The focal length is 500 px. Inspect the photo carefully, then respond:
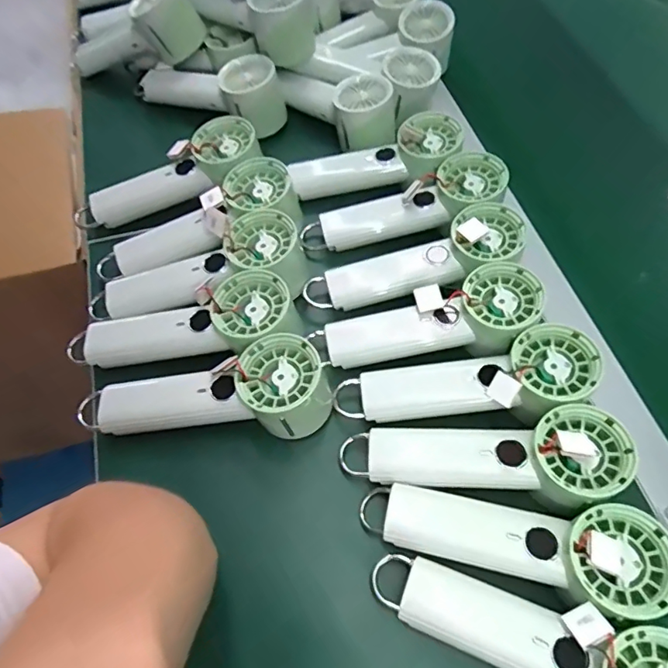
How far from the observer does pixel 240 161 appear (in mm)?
477

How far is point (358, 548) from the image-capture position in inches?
14.92

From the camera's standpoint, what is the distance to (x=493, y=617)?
31.4 centimetres

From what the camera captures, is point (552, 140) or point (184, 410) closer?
point (184, 410)

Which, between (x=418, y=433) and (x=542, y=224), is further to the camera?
(x=542, y=224)

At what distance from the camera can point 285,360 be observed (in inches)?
15.02

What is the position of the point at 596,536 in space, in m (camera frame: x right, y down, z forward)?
(0.164, 0.127, 0.312)

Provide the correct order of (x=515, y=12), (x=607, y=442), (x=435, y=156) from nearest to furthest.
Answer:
(x=607, y=442), (x=435, y=156), (x=515, y=12)

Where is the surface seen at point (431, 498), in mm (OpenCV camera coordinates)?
(69, 118, 355)

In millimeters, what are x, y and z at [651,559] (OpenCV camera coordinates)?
(198, 140, 310)

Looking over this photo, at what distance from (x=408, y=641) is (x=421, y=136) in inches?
17.30

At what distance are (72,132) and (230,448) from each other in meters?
0.52

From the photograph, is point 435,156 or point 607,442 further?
point 435,156

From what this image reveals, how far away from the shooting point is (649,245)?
84.2 cm

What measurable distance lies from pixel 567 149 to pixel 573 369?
0.57m

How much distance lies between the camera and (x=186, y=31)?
0.58 meters

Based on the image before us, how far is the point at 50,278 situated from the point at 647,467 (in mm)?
576

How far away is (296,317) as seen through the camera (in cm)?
46.8

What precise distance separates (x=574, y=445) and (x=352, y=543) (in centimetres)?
17.6

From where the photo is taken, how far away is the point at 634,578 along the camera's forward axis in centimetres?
30.4

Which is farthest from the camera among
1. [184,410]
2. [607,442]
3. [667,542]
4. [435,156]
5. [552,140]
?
[552,140]

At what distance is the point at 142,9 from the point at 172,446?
494mm

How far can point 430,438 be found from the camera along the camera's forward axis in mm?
379
